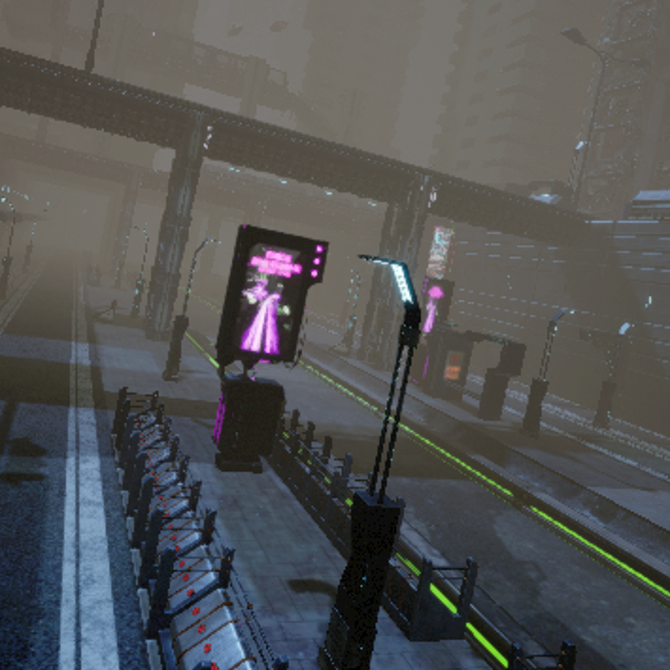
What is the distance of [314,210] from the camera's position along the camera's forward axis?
7152cm

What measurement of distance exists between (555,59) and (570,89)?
4.26m

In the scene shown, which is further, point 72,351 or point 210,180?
point 210,180

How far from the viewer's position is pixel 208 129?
101 ft

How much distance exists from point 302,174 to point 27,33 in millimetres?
56595

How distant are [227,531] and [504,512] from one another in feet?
36.2

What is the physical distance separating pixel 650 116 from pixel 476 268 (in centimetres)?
2070

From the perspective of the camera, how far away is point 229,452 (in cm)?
1513

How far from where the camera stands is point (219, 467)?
15.2m

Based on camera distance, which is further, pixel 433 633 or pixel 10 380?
pixel 10 380

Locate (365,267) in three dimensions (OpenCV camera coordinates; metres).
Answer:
(3.35, -8.24, 70.00)

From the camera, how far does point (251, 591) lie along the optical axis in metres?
10.2

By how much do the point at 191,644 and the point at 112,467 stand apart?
689 centimetres

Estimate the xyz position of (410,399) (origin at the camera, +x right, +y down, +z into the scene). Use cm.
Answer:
(368, 303, 3079)

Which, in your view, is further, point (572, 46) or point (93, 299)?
point (572, 46)

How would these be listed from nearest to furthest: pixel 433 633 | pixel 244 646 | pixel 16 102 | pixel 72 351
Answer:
pixel 244 646
pixel 433 633
pixel 72 351
pixel 16 102

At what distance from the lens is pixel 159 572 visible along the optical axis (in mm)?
8319

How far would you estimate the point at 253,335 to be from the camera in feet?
49.4

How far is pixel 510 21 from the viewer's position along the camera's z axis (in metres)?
73.6

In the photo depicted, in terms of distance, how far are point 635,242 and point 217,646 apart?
36.9 meters

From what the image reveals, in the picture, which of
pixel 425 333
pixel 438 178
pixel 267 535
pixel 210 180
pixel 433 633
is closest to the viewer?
pixel 433 633

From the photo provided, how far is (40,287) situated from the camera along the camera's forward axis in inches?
1693

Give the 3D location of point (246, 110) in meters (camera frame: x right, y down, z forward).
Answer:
(-11.47, -28.98, 74.42)
